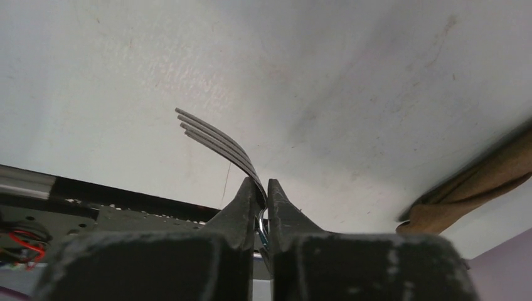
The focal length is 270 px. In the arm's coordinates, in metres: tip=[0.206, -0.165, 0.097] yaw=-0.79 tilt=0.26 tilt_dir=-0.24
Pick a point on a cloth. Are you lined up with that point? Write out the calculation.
Cloth: at (501, 172)
Where the gripper would land: (239, 99)
Offset right in the picture ≈ 0.303 m
Offset up in the picture ≈ -0.125 m
Picture right, in the arm's axes = (cos(yaw), sin(yaw)) = (cos(-0.79), sin(-0.79)) = (0.704, -0.710)
Picture up, in the arm's axes = (-sin(yaw), cos(yaw)) = (0.710, 0.704)
Move = offset right * picture right + offset up * picture up = 0.303 * (0.704, -0.710) + (-0.125) * (0.710, 0.704) = (0.125, -0.303) m
Goal = tip + move = (0.206, -0.165) + (0.125, -0.303) = (0.331, -0.468) m
Length of the move = sqrt(0.125^2 + (-0.303)^2) = 0.328 m
Lined up (within 0.02 m)? 0.328 >= 0.02, so no
